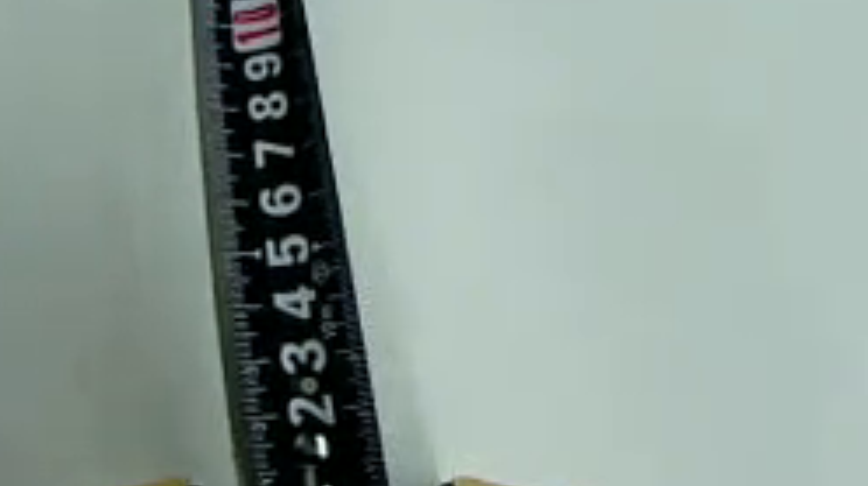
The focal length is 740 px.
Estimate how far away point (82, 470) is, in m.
0.128
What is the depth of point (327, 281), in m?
0.133
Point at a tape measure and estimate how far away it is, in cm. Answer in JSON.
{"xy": [299, 386], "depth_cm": 12.6}
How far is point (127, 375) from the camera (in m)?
0.136
